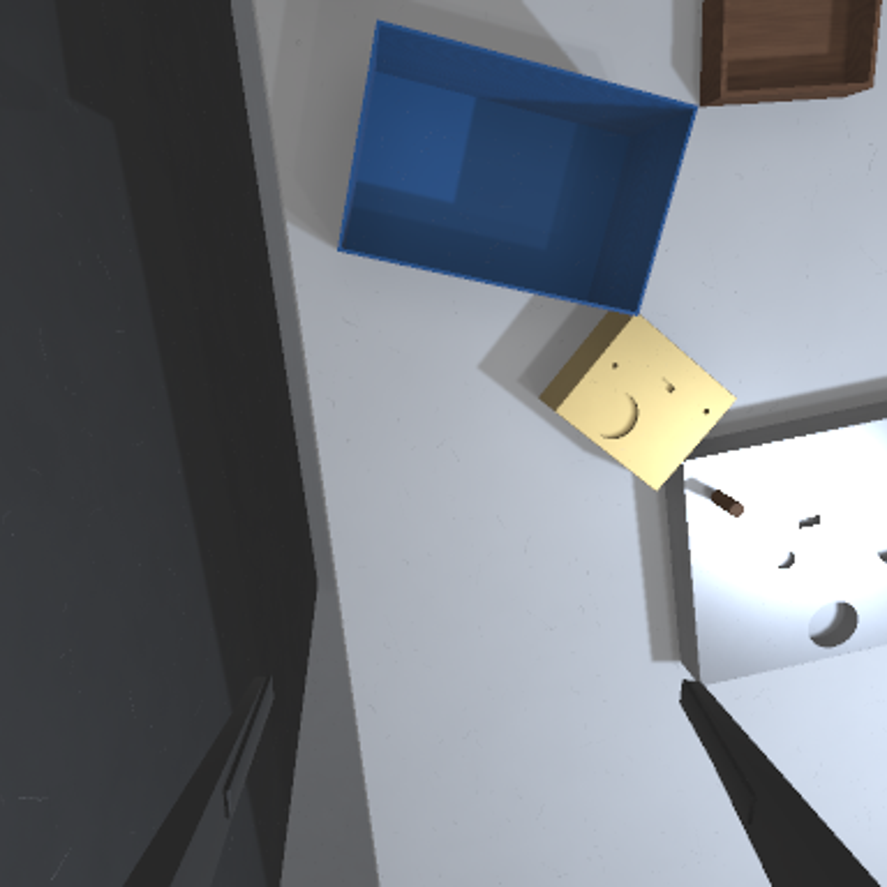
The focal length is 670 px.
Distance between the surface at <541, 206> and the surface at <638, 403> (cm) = 15.1 cm
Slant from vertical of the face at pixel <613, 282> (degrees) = 0 deg
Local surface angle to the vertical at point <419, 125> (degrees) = 90 deg
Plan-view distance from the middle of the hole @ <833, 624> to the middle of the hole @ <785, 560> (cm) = 7.7 cm
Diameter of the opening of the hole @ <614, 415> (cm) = 3.4 cm
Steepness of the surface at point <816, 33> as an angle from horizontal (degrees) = 0 deg
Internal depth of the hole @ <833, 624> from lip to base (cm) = 1.5 cm
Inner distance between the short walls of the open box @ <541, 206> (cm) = 17.6 cm
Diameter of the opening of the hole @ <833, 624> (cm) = 4.2 cm
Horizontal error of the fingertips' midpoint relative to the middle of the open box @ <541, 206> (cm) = 14.5 cm
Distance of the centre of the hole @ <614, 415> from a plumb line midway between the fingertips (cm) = 15.2 cm
